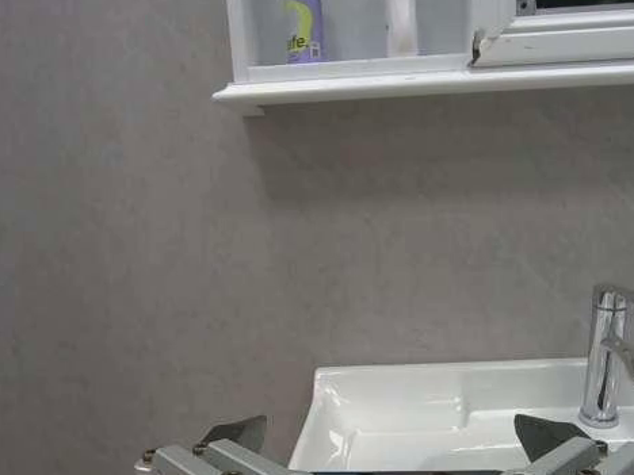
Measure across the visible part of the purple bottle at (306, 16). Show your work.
True span: about 3.8 cm
Edges: (289, 18), (322, 16)
Span in pixels = sqrt((322 - 289)^2 + (18 - 16)^2) = 33 px
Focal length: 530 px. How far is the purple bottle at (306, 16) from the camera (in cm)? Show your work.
Depth = focal length * true span / span in pixels = 530 * 3.8 / 33 = 61.0 cm
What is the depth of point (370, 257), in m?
0.749
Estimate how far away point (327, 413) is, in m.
0.722
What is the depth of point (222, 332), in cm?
78.5
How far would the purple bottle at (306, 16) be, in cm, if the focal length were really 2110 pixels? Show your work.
Depth = focal length * true span / span in pixels = 2110 * 3.8 / 33 = 243.0 cm
